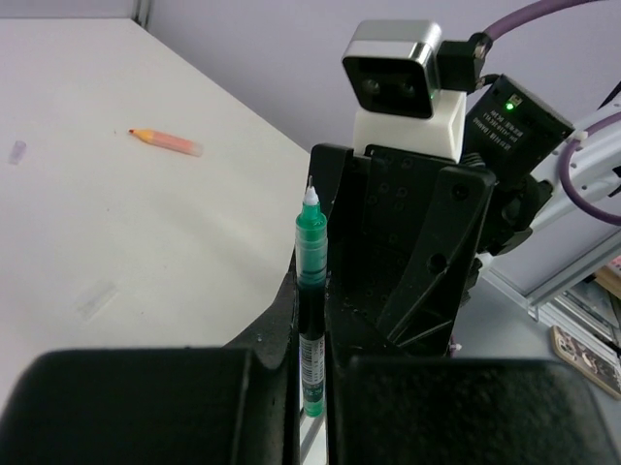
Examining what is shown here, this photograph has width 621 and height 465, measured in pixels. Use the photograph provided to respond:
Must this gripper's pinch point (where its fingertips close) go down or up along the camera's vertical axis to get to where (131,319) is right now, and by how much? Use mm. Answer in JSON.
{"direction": "down", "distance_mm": 64}

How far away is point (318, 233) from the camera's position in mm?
111

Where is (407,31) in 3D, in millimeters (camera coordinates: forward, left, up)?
(162, -39, 87)

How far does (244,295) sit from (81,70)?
458 mm

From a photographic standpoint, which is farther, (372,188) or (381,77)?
(372,188)

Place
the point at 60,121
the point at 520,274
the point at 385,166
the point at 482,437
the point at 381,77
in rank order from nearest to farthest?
the point at 482,437 → the point at 381,77 → the point at 385,166 → the point at 60,121 → the point at 520,274

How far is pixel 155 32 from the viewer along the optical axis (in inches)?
32.72

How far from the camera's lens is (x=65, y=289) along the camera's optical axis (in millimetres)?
358

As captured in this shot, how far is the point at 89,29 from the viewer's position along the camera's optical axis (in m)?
0.681

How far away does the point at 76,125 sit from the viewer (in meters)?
0.505

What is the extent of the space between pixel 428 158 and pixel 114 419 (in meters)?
0.175

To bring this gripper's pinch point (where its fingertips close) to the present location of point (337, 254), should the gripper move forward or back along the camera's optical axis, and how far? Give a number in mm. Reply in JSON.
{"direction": "forward", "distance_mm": 57}

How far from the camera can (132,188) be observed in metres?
0.478

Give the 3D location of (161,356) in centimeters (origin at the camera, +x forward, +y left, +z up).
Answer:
(3.5, 1.4, -1.1)

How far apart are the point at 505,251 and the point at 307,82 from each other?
55.8cm

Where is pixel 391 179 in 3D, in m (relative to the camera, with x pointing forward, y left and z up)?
(0.192, -0.038, 0.028)

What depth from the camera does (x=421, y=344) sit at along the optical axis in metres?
0.193

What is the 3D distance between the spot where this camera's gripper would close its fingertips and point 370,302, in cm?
7.6

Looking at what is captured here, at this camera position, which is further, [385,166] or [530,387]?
[385,166]

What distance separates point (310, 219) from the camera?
0.363ft

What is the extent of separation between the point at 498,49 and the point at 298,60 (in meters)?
0.353

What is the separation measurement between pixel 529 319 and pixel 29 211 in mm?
792

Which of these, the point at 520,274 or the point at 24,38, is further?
the point at 520,274

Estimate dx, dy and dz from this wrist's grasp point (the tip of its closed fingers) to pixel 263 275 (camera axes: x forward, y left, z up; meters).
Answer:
(0.332, 0.064, -0.034)

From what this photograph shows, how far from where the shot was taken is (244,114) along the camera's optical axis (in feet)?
2.382

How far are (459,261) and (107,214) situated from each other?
40.2 cm

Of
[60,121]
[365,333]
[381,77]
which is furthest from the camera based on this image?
[60,121]
